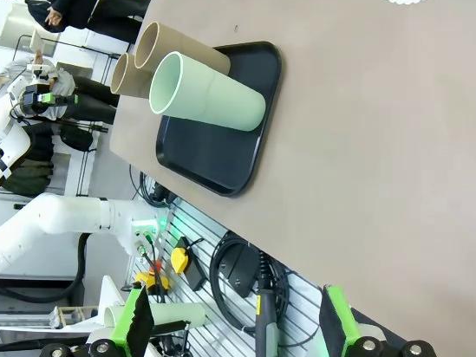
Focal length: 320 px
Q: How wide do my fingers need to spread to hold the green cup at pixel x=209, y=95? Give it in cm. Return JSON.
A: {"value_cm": 7.4}
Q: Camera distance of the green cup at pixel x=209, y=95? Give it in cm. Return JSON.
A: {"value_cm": 39.1}
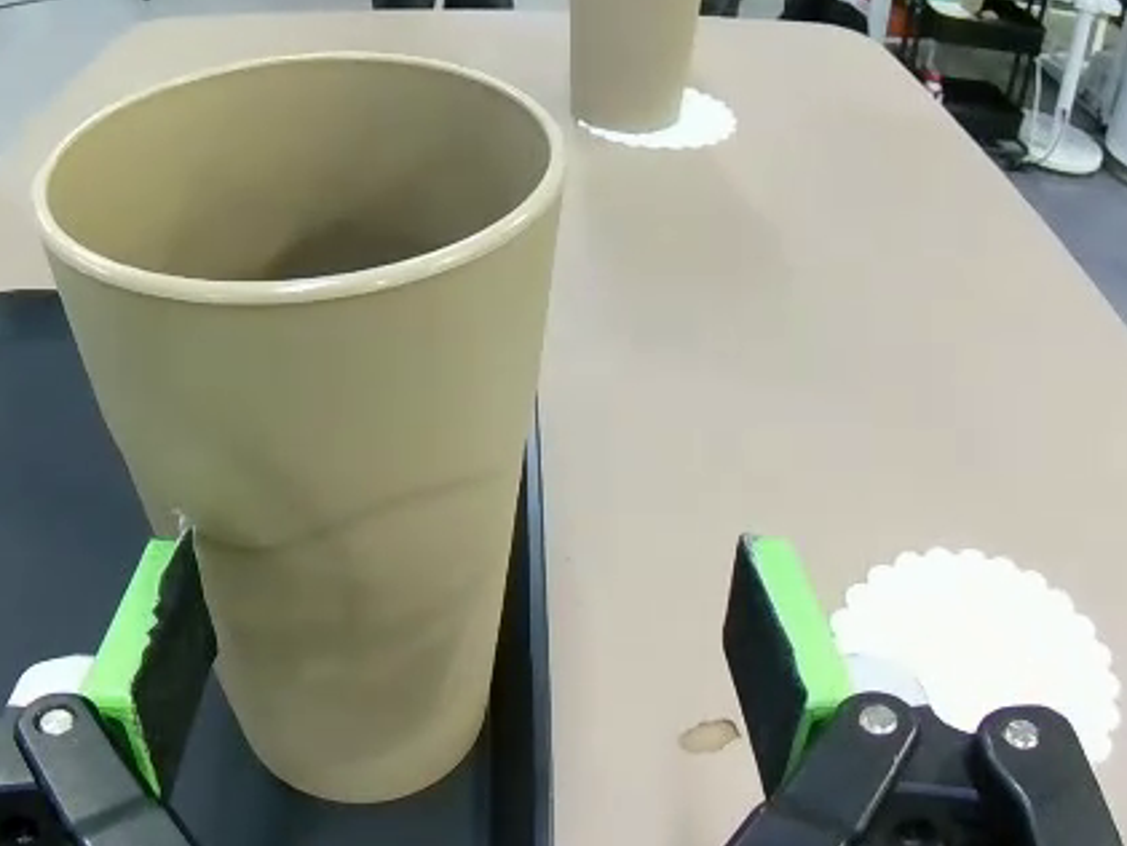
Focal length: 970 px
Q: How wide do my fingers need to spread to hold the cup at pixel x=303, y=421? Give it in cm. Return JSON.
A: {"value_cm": 7.1}
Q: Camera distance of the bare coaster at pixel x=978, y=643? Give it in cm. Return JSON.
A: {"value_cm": 24.6}
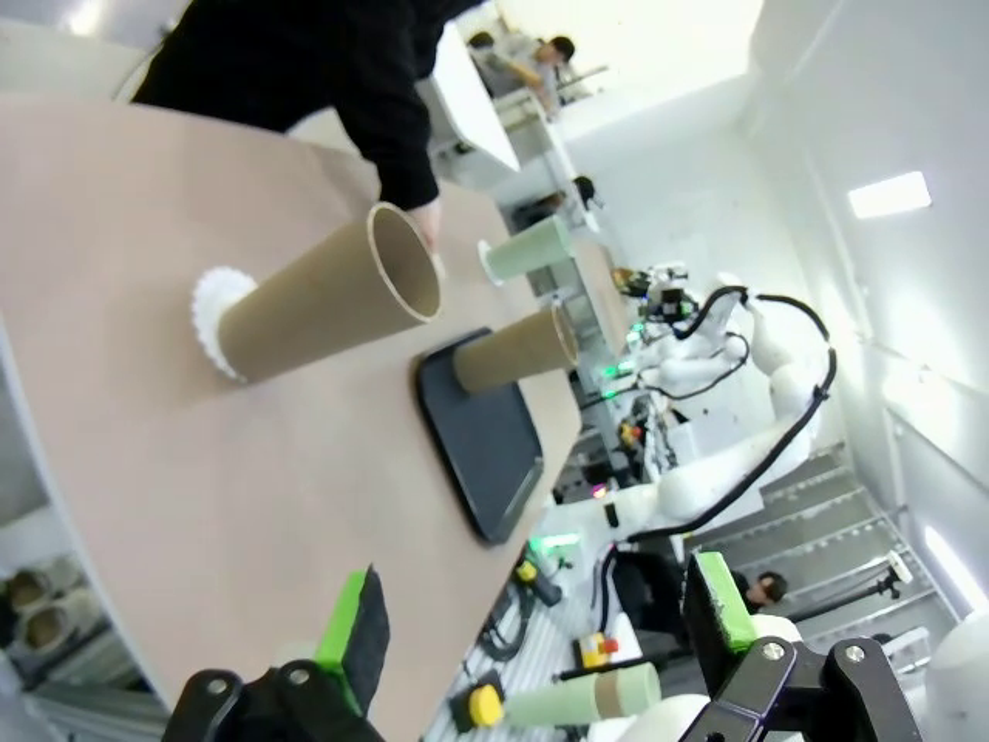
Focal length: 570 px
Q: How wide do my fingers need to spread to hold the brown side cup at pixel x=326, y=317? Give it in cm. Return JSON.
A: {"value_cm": 7.4}
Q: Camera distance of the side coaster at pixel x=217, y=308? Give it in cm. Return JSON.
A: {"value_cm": 40.2}
